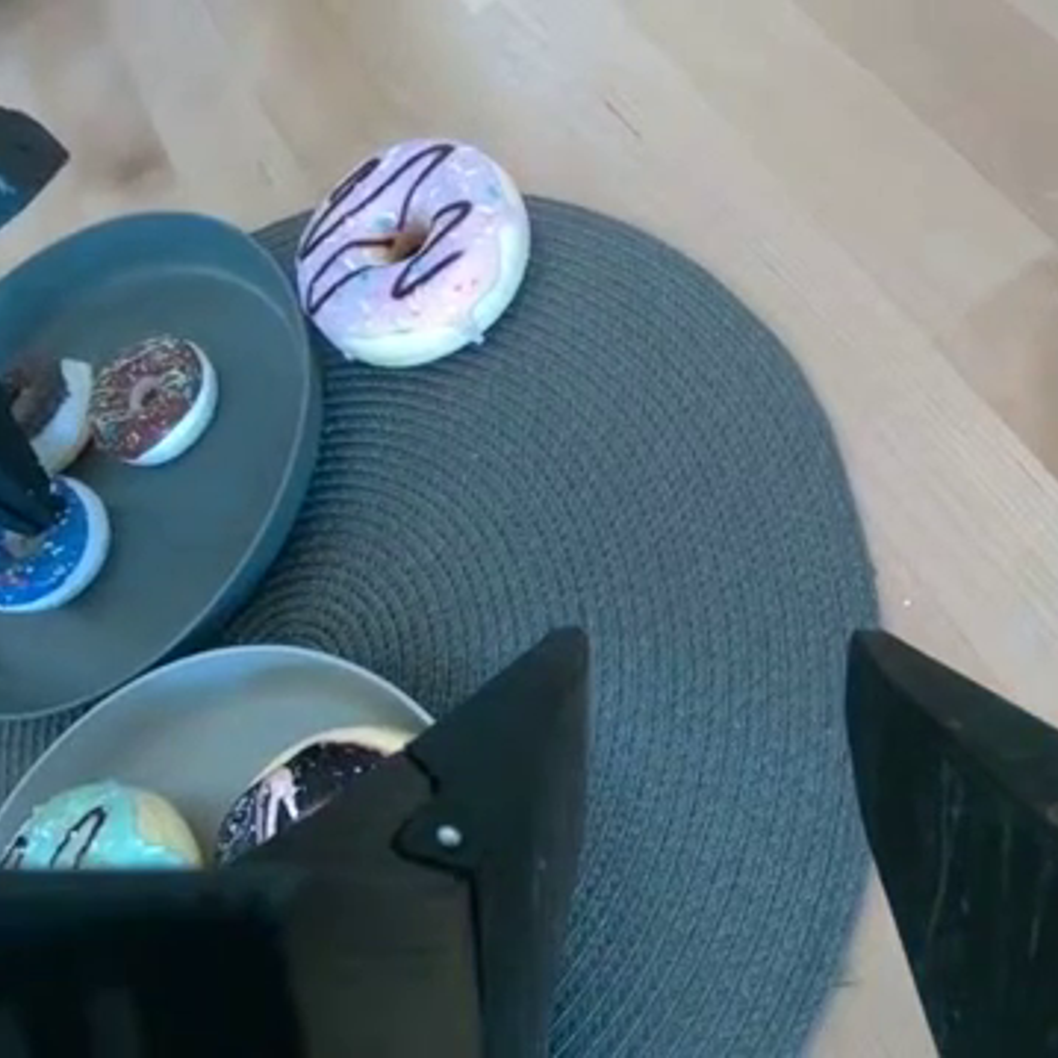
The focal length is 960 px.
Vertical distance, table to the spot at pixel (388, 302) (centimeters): 3.1
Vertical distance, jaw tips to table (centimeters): 15.3
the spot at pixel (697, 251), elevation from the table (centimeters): 0.0
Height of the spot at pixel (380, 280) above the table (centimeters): 3.1
